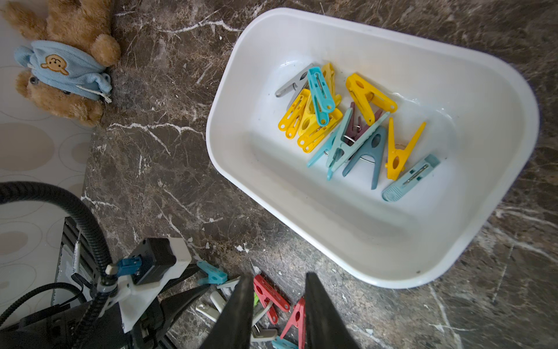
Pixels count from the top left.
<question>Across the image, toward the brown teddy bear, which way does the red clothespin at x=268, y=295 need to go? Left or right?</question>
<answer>left</answer>
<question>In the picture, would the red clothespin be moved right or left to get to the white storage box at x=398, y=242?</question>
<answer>right</answer>
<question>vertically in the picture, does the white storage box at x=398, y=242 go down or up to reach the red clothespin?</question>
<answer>down</answer>
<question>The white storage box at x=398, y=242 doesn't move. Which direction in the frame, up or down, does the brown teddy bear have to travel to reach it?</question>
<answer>down</answer>
